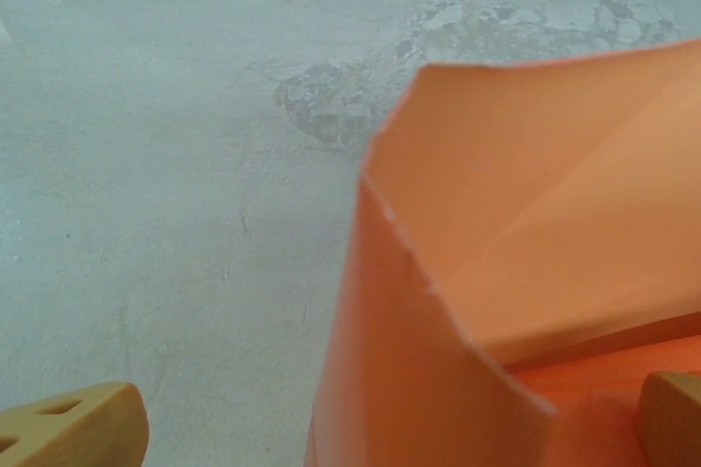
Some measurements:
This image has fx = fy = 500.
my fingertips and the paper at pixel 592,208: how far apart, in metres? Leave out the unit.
0.056
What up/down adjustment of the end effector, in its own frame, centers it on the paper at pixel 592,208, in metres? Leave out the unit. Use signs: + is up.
0.029
